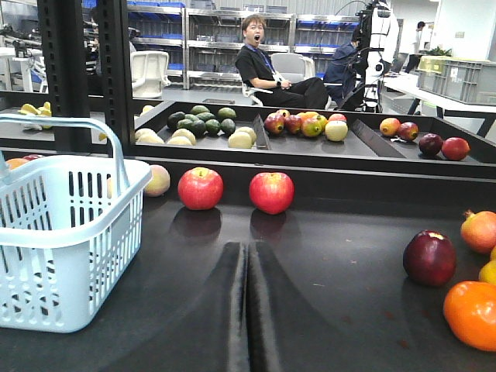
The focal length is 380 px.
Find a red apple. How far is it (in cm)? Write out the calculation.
Position in the image: (200, 186)
Endpoints: (177, 188), (223, 188)
Size in the image = 223 - 177 = 46 px
Physical size ≈ 9.7 cm
Distance = focal length × physical size / size in the image = 380 × 9.7 / 46 = 80.1 cm
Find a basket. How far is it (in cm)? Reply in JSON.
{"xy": [80, 243], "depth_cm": 43.3}
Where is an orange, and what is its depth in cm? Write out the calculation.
Position in the image: (469, 308)
Endpoints: (469, 281), (469, 345)
Size in the image = 345 - 281 = 64 px
Physical size ≈ 7.9 cm
Distance = focal length × physical size / size in the image = 380 × 7.9 / 64 = 46.9 cm
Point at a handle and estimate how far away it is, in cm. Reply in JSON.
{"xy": [121, 185], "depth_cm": 53.0}
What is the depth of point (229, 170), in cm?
92.7
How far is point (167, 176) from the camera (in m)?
0.899
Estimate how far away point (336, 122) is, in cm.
144.4
